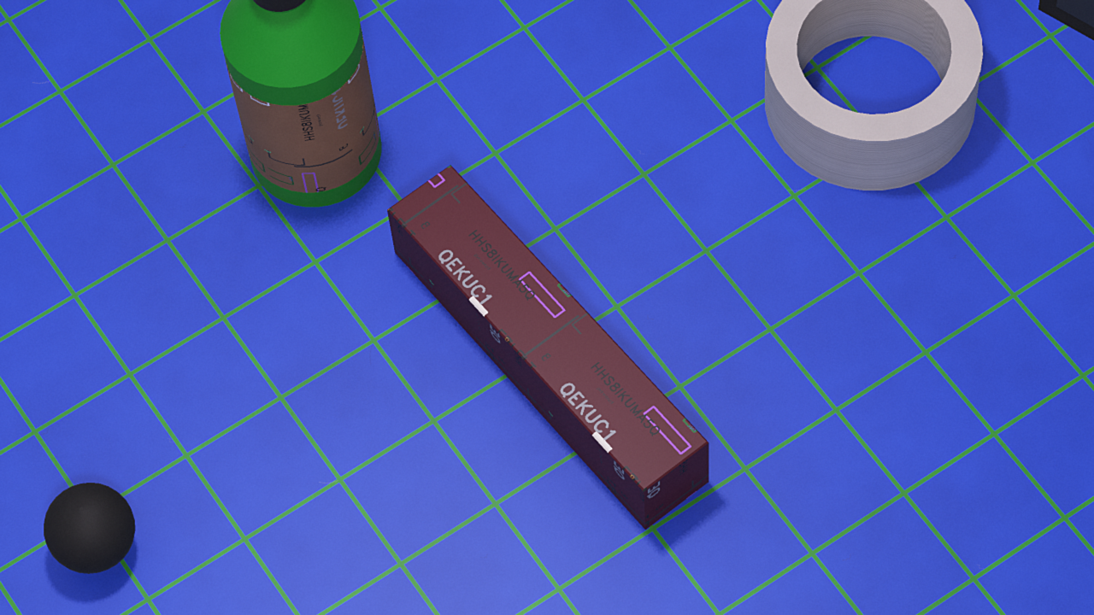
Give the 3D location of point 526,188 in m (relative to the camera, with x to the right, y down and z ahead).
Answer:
(-0.010, -0.060, 1.616)

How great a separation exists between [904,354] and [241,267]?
1.083ft

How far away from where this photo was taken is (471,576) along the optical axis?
59.80 inches

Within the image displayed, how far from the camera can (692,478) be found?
151.7 cm

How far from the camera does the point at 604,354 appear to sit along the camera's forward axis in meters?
1.520

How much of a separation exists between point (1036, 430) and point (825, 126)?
0.179 m

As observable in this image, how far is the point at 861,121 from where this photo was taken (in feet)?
5.149

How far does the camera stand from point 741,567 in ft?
4.969

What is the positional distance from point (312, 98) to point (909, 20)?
312 millimetres

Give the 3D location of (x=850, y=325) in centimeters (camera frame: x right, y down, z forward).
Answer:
(14.8, 0.9, 157.2)

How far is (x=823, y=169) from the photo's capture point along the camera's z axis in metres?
1.601

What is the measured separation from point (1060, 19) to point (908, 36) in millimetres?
154

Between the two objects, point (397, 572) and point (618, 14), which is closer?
point (397, 572)

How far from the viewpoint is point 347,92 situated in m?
1.543

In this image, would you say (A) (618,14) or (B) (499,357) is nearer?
(B) (499,357)

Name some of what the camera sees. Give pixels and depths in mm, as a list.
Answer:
- ball [89, 528]: 1495 mm

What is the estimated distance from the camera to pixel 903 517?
4.996 feet
